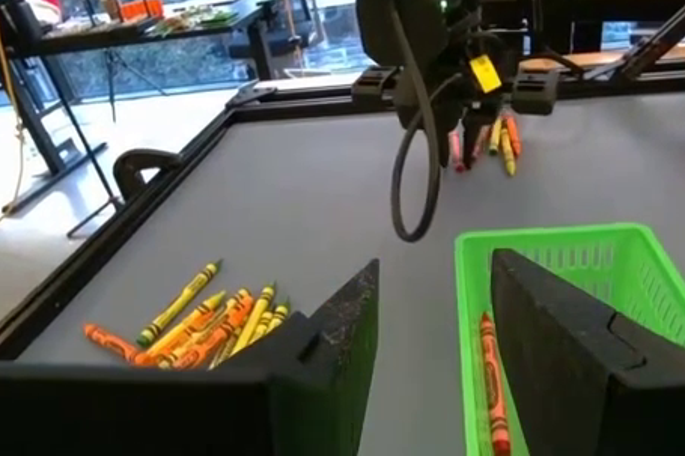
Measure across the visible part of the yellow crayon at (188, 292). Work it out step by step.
Real size ≈ 8.7 cm
Endpoints: (139, 344), (220, 261)
Size in pixels = √((220 - 139)² + (344 - 261)²) = 116 px
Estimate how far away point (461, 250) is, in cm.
28.6
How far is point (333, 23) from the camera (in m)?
3.314
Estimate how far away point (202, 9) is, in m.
2.118
